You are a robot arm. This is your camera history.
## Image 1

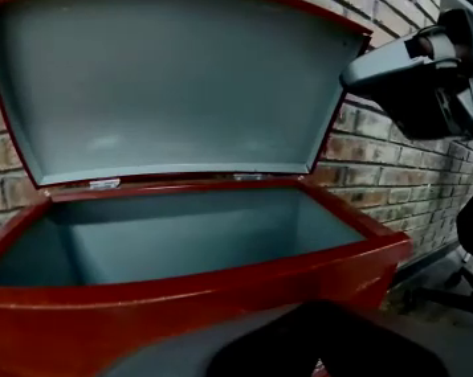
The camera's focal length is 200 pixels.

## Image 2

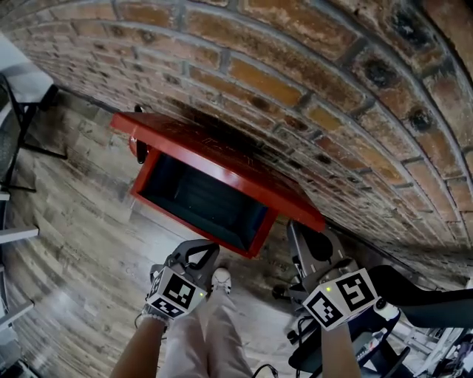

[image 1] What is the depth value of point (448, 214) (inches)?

Approximately 22.6 in

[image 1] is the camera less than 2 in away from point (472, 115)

No

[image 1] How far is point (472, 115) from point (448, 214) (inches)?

Approximately 37.1 in

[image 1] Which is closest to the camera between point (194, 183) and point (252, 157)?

Point (194, 183)

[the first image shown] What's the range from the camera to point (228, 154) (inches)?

Approximately 10.5 in

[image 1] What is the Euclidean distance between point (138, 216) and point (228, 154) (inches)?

Approximately 5.3 in

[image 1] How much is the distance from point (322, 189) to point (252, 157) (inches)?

Approximately 4.1 in

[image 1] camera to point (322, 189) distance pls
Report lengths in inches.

Approximately 9.1 in

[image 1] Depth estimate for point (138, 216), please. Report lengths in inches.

Approximately 9.9 in

